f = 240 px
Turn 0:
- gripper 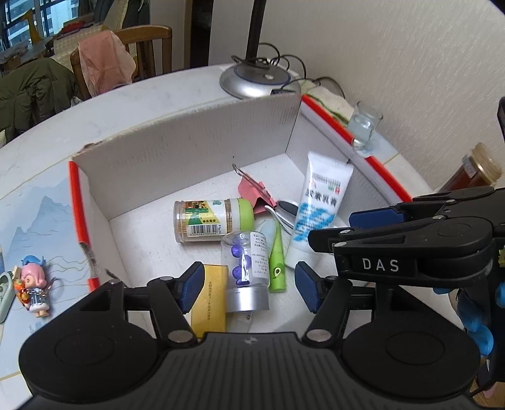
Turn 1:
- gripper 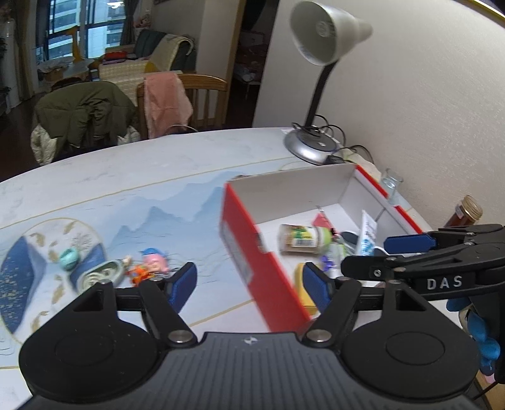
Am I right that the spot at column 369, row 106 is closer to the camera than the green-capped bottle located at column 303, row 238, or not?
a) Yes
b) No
b
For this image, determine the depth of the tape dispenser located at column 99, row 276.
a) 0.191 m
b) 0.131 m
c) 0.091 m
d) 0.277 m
d
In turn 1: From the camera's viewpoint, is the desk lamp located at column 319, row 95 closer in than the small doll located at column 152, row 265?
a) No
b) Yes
a
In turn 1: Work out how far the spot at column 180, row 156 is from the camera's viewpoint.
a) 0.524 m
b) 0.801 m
a
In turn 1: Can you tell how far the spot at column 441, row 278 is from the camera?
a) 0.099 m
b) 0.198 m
a
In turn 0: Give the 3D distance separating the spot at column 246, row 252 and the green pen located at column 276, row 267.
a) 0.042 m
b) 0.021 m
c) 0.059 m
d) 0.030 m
c
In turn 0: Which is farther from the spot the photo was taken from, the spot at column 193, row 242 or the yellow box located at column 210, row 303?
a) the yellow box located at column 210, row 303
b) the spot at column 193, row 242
b
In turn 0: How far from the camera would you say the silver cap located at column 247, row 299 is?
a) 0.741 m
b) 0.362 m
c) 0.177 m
c
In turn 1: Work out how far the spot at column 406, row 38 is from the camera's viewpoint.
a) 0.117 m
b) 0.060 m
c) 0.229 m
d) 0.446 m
d
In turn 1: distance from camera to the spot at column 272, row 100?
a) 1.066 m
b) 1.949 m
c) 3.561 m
a
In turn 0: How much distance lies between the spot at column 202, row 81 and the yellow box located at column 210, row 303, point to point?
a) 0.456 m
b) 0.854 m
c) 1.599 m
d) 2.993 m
a
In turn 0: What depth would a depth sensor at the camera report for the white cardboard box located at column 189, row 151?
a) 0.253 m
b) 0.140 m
a
